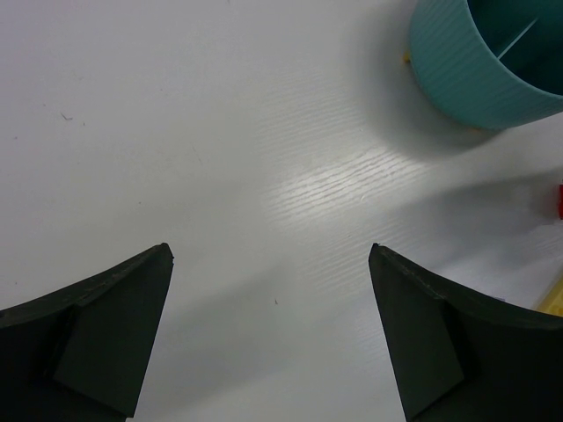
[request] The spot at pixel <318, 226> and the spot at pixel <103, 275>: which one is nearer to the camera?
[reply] spot at pixel <103, 275>
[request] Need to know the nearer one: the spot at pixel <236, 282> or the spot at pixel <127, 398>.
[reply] spot at pixel <127, 398>
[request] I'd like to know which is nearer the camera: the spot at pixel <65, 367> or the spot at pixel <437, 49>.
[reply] spot at pixel <65, 367>
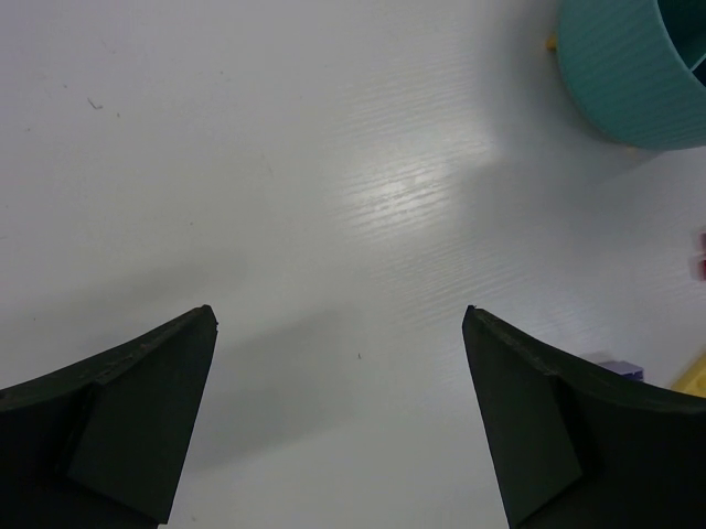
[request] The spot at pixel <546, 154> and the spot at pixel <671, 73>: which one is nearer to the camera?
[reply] spot at pixel <671, 73>
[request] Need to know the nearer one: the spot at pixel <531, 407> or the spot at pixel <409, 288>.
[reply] spot at pixel <531, 407>
